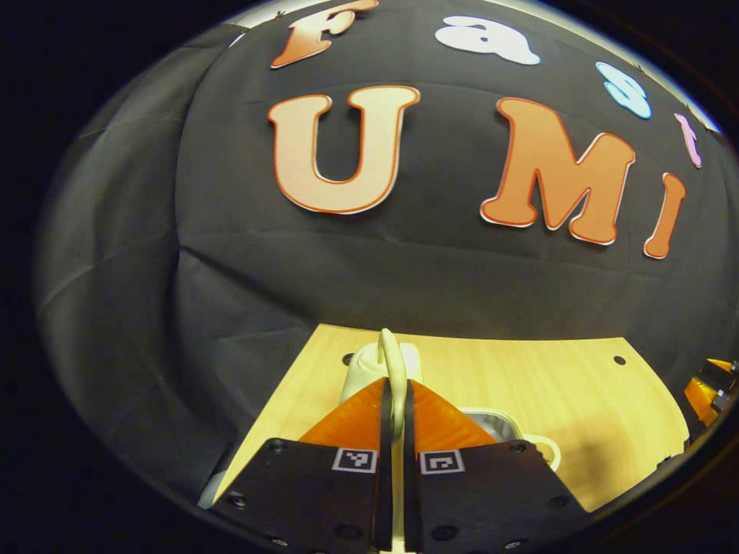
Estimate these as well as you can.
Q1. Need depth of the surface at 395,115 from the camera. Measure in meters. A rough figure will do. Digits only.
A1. 0.37

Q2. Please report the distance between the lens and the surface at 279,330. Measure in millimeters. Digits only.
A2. 738

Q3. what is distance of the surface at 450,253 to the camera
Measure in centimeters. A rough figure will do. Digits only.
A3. 51

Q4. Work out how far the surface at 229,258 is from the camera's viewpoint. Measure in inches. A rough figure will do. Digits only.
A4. 24

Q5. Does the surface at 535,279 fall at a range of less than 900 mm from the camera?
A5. yes

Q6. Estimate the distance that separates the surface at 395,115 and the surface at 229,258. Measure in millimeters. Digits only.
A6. 571

